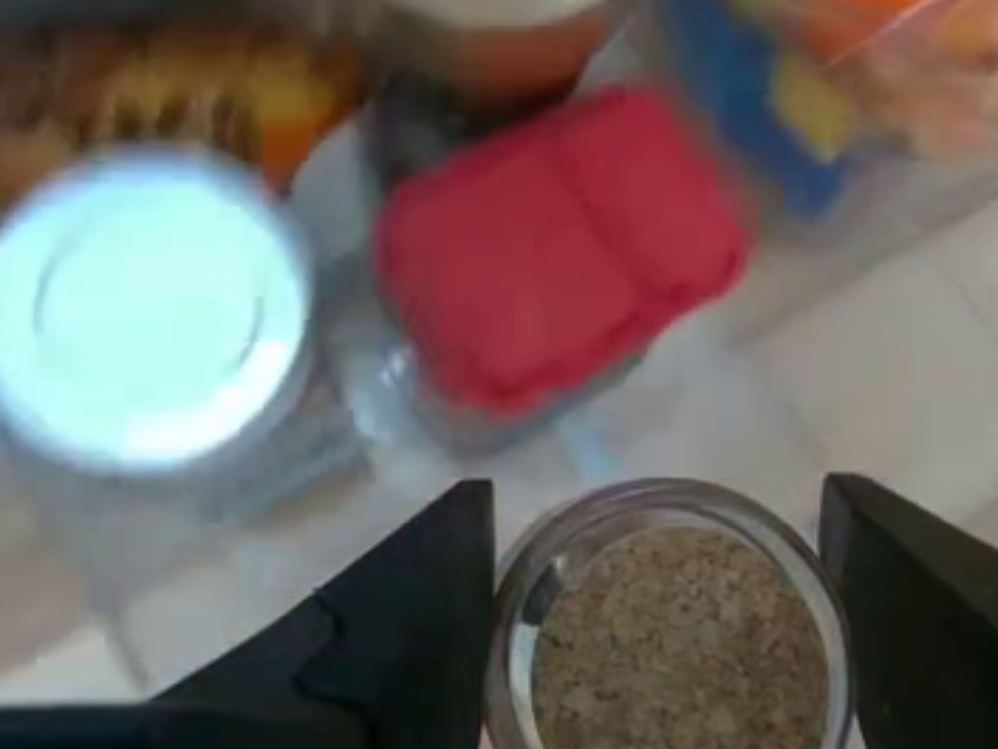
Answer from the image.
When the white-lidded jar near (x=148, y=281) is moved to the small cork-topped jar near (x=671, y=693), is the motion up or down in the image? -> Down
To end up at the white-lidded jar near (x=148, y=281), should the red-lidded container near (x=564, y=238) be nudged left or right? -> Left
The location of the small cork-topped jar near (x=671, y=693): how do I move the red-lidded container near (x=564, y=238) there, using the camera's left/right, up/down and forward/back? -> 1.2cm right, then 5.5cm down, then 8.2cm back
Which is it for the small cork-topped jar near (x=671, y=693) to reach the white-lidded jar near (x=148, y=281): farther from the camera, or closer to it? -> Farther
Is the red-lidded container near (x=564, y=238) more than 7cm in width? -> Nope
